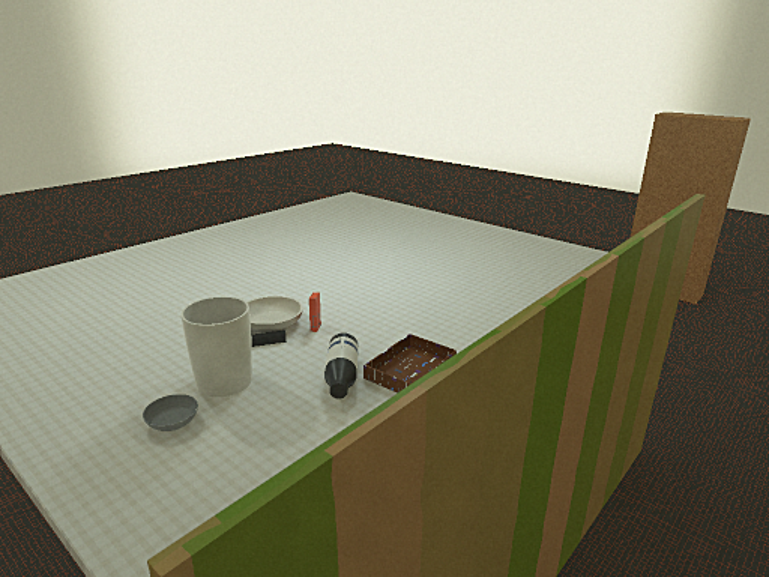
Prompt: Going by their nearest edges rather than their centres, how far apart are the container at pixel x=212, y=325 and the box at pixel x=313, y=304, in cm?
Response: 17.1 cm

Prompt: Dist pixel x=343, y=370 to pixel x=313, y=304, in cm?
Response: 23.2 cm

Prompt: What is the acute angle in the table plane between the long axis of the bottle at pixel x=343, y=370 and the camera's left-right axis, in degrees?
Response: 89 degrees

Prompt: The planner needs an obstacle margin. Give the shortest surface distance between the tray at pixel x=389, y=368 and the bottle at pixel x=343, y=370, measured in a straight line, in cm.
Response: 1.1 cm

